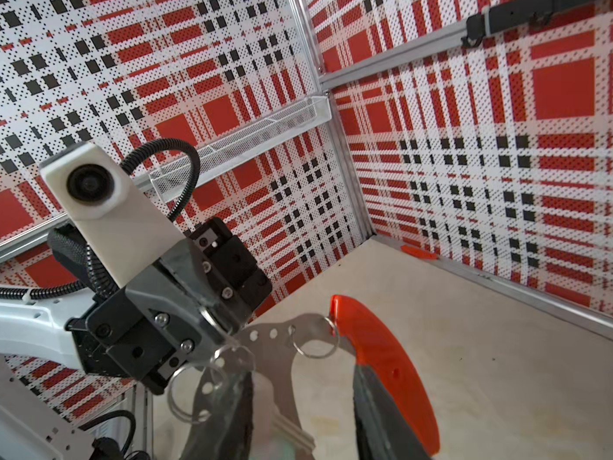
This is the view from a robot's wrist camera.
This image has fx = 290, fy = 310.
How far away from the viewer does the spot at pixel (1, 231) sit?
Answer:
57.3 centimetres
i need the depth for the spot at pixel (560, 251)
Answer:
52.7 centimetres
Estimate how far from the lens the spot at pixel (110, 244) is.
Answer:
16.9 centimetres
